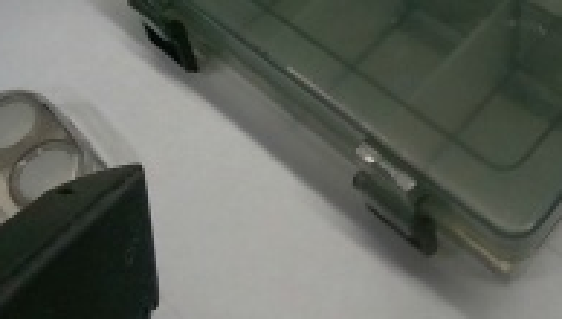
Input: What's the depth of the case at 21,149 in this frame? Measure in mm.
Output: 240 millimeters
Input: How long would a straight line from the spot at pixel 117,245 to the case at 21,149 be? Measure in mm.
Output: 169 millimeters
Input: Which is at less depth: the spot at pixel 140,285 or the spot at pixel 204,227?
Output: The spot at pixel 140,285
Input: How far away does the spot at pixel 351,50 sit from the point where this was shot? Measure in mm.
Output: 226 millimeters
Input: Depth-wise, the spot at pixel 459,68 or the spot at pixel 117,245: which comes first?
Output: The spot at pixel 117,245
Input: Where along the depth axis is the spot at pixel 33,233, counting from the camera? Measure in mm.
Output: 77 millimeters
Input: I want to know how far the spot at pixel 265,7 is from the camera. Measure in mm.
Output: 197 millimeters
Input: Distance, the spot at pixel 204,227 to the spot at pixel 459,68? Measure in mm.
Output: 102 millimeters
